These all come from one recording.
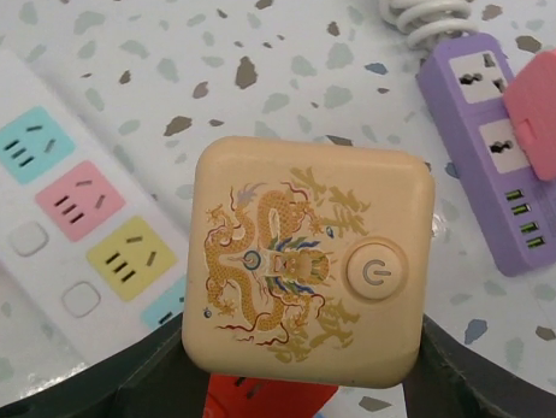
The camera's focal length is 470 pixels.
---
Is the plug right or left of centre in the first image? left
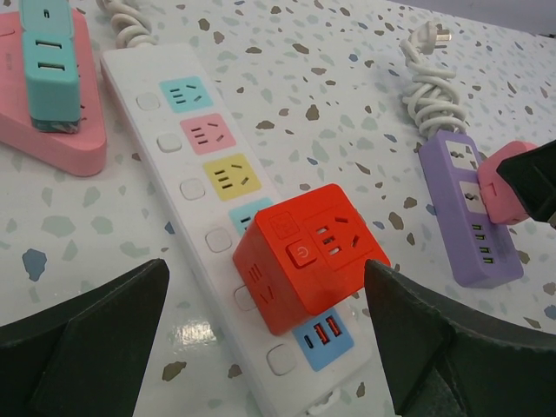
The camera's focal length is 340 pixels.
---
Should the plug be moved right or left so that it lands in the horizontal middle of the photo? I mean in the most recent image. left
